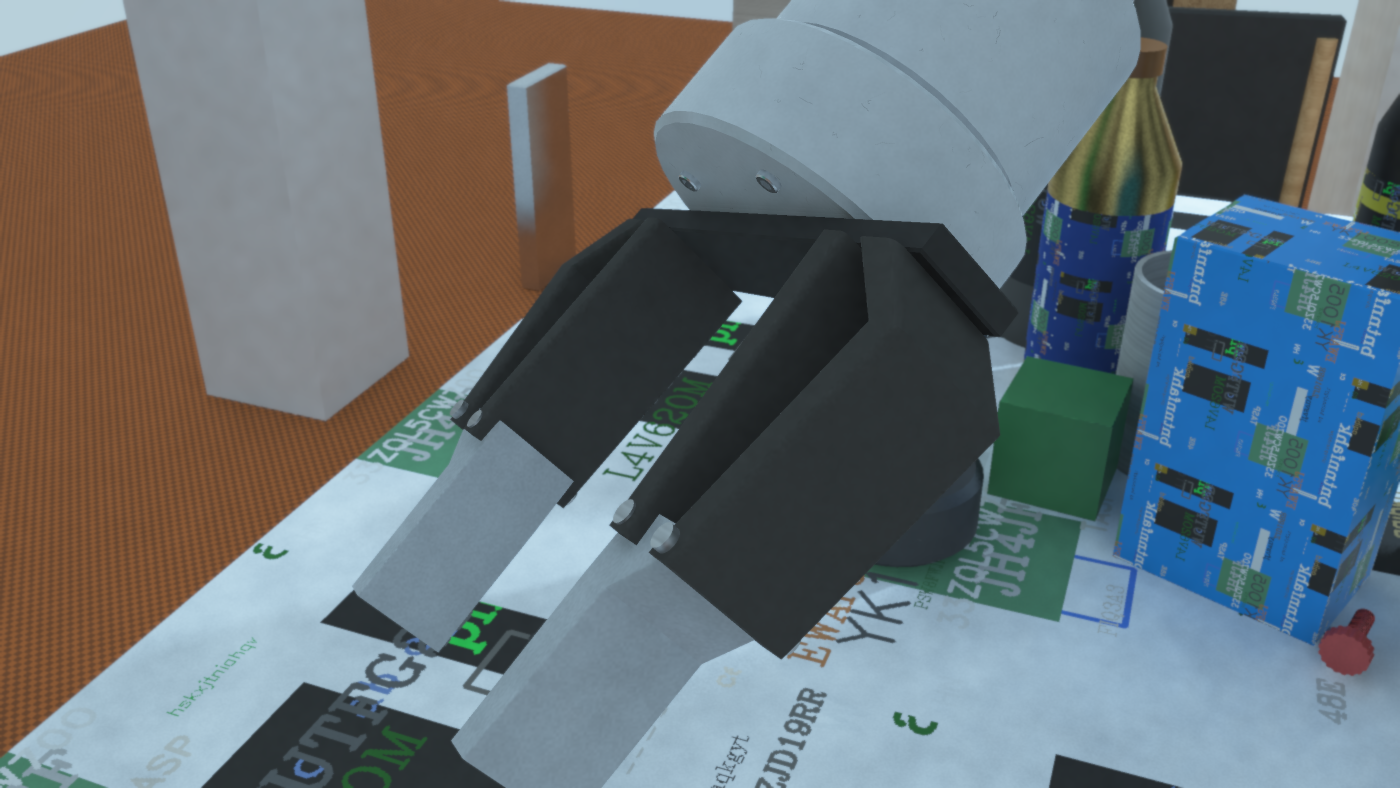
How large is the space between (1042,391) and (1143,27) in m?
0.21

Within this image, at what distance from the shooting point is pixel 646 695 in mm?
202

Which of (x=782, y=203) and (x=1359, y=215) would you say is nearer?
(x=782, y=203)

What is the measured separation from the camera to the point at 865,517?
19.0cm

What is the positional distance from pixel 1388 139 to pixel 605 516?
1.500ft

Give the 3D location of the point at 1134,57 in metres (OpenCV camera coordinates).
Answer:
(0.086, -0.067, 0.253)

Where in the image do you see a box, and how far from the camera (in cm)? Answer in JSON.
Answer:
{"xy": [1270, 415], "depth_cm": 50.3}

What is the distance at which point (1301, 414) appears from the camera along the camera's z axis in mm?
494

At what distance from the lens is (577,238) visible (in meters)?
3.32

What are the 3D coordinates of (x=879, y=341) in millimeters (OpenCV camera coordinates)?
(26, -7, 182)

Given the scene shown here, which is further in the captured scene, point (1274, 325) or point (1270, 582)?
point (1270, 582)

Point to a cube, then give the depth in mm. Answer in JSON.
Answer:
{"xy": [1059, 437], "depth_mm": 594}

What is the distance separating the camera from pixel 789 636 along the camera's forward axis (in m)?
0.19

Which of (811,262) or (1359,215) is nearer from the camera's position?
(811,262)

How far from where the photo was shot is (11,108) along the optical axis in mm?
4324

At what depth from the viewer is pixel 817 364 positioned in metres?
0.21

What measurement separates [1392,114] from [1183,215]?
27.6cm

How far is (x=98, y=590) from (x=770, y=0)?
185.9 cm

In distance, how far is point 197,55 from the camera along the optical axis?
219.8cm
